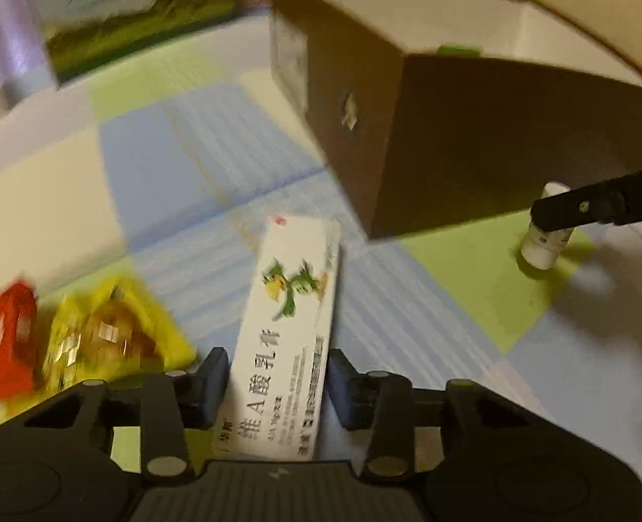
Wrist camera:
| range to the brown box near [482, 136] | 18.1 cm |
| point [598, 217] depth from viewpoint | 13.8 cm |
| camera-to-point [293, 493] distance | 5.4 cm |
